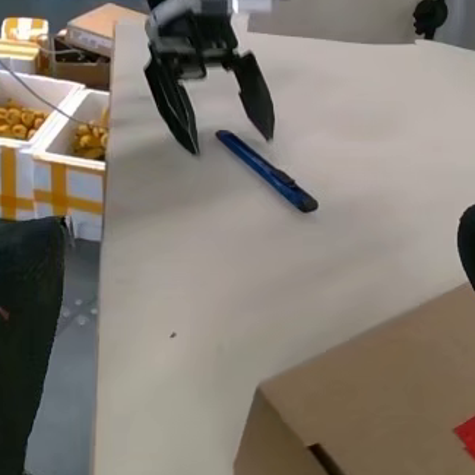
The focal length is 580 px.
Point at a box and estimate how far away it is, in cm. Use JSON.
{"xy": [351, 452], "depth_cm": 17.8}
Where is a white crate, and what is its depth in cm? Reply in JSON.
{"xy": [69, 181], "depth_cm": 127.8}
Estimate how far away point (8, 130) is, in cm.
140.0
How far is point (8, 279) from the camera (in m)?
0.074
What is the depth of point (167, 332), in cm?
28.8
